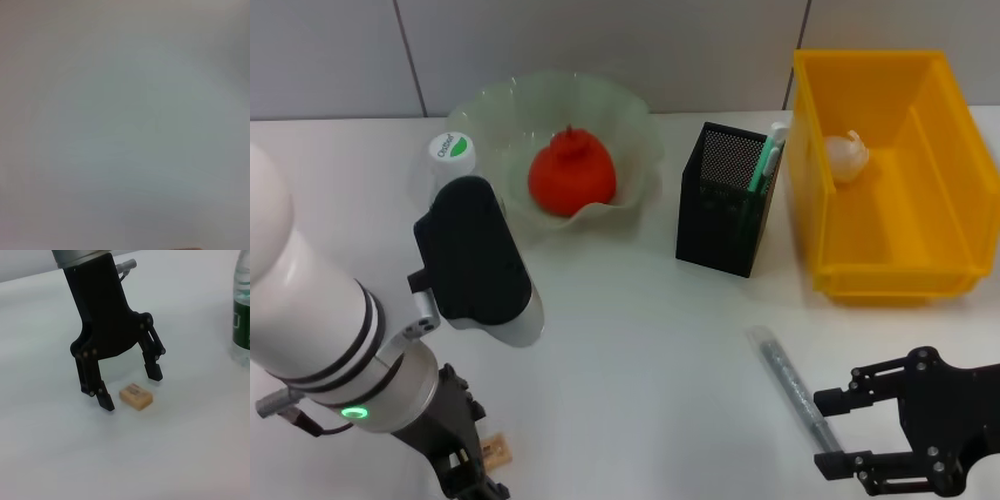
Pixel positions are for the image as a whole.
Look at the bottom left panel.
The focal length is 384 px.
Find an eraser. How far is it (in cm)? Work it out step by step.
Location: (136, 395)
Edge pixels: (123, 388), (150, 405)
Size in pixels = √((150 - 123)² + (405 - 388)²) = 32 px
Physical size ≈ 3.5 cm
Distance from the camera = focal length · physical size / size in pixels = 384 · 3.5 / 32 = 42.0 cm
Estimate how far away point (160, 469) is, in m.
0.347
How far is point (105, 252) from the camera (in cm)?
35.4
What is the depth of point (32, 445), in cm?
39.8
